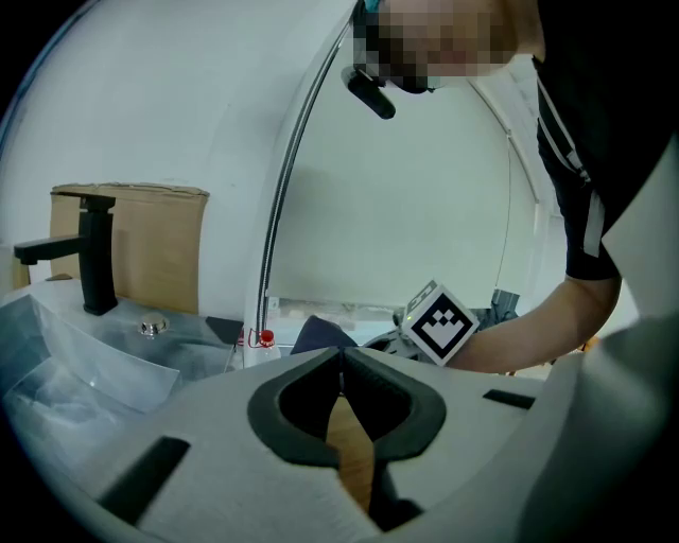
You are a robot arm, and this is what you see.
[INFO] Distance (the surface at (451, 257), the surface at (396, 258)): 40.2 centimeters
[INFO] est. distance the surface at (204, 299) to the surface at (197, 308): 2.1 centimeters
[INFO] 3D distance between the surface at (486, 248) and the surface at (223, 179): 145.7 centimeters
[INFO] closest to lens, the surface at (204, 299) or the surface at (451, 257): the surface at (204, 299)
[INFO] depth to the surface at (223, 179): 21.4 centimeters
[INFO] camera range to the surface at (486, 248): 91.3 centimeters
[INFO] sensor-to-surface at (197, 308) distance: 23.5 centimeters
